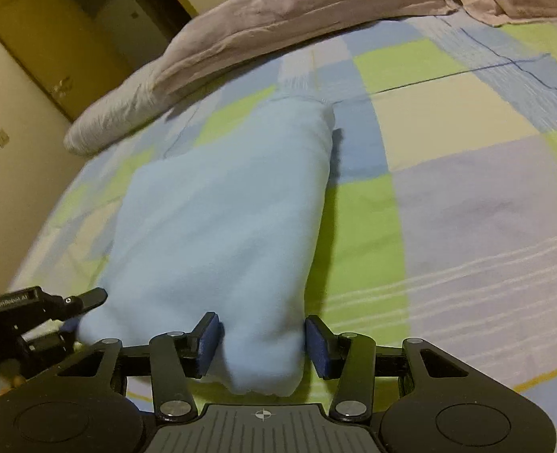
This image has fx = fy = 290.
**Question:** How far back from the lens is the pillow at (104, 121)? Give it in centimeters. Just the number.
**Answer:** 80.7

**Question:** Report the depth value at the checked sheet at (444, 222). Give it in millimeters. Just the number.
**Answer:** 155

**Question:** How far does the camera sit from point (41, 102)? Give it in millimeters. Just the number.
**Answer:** 1341

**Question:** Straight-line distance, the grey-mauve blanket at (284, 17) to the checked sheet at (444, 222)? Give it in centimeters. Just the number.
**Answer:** 59.9

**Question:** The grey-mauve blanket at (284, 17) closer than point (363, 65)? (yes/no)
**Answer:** No.

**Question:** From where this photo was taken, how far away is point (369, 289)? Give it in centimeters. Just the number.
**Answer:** 15.9

